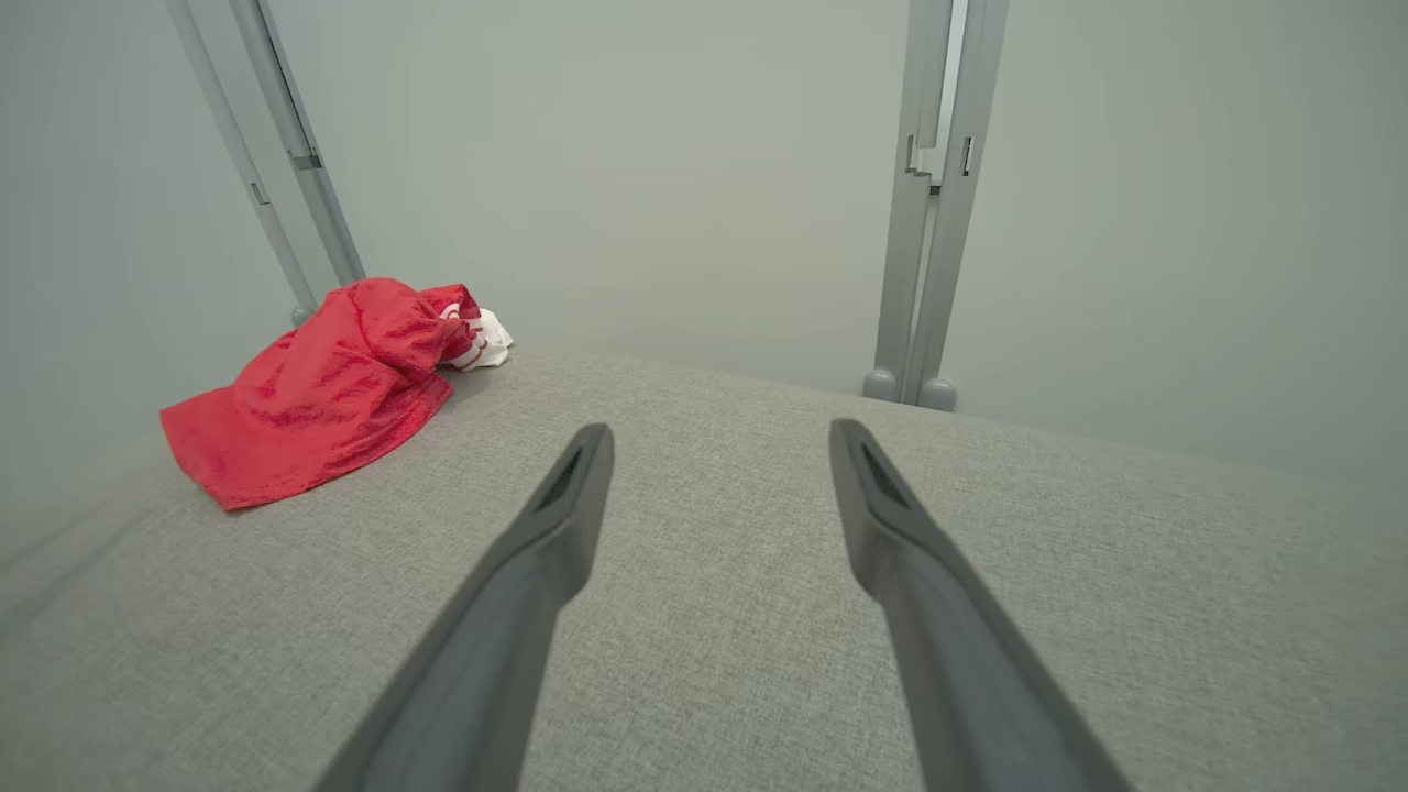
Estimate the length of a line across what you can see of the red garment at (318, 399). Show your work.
Actual size ≈ 21.8 cm
Endpoints: (200, 483), (468, 295)
Size in the image = √((468 - 200)² + (483 - 295)²) = 327 px
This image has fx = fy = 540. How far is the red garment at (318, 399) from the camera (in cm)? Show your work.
Depth = focal length · actual size / size in the image = 540 · 21.8 / 327 = 36.0 cm
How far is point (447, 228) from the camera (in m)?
0.877
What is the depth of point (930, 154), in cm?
52.8
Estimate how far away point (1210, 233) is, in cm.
45.7
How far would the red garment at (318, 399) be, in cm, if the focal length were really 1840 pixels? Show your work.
Depth = focal length · actual size / size in the image = 1840 · 21.8 / 327 = 122.7 cm
